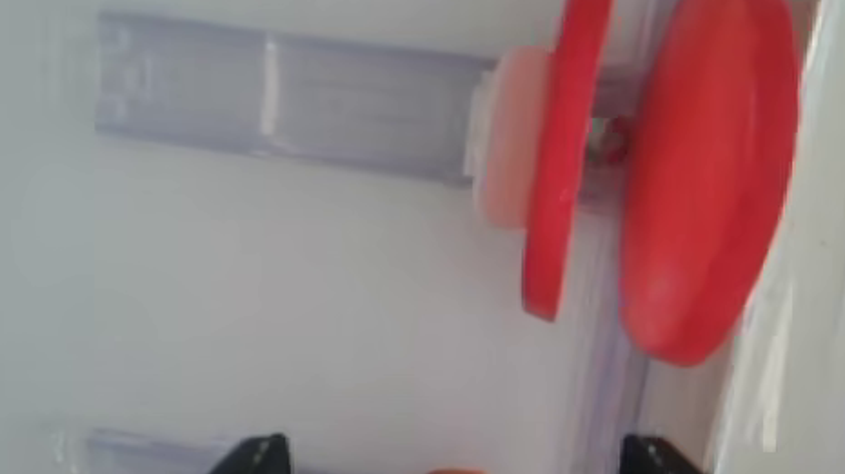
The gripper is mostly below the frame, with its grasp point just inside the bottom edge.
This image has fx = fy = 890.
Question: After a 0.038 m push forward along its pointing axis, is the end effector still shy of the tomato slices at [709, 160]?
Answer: yes

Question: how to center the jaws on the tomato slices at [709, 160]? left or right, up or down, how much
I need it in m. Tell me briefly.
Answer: I'd say 0.047 m right and 0.029 m up.

